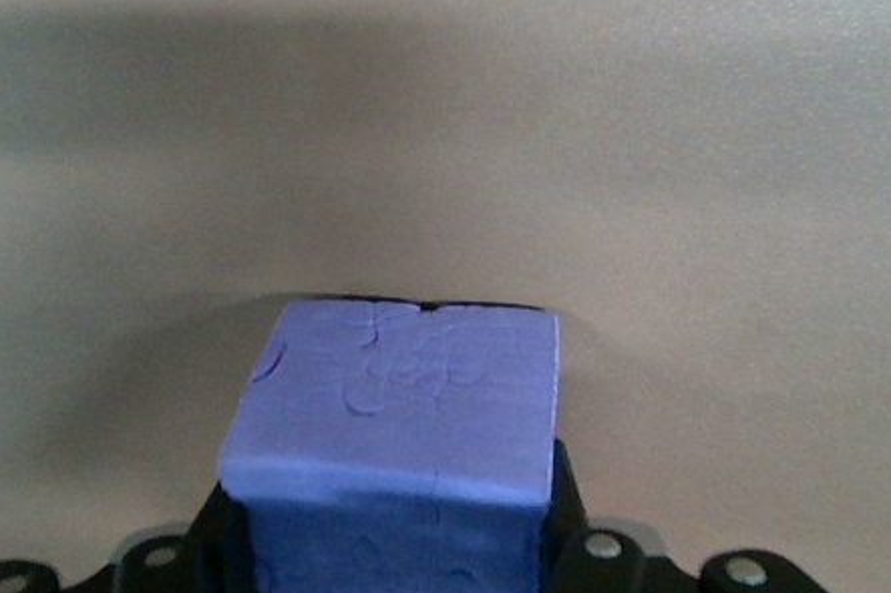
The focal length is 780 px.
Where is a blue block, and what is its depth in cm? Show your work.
Position in the image: (389, 451)
Opposite edges: (226, 486), (550, 486)
Apparent span = 550 - 226 = 324 px
Real span ≈ 5.3 cm
Depth = focal length · real span / apparent span = 780 · 5.3 / 324 = 12.8 cm
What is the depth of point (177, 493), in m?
0.206
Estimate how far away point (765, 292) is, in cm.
17.3
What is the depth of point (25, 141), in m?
0.185
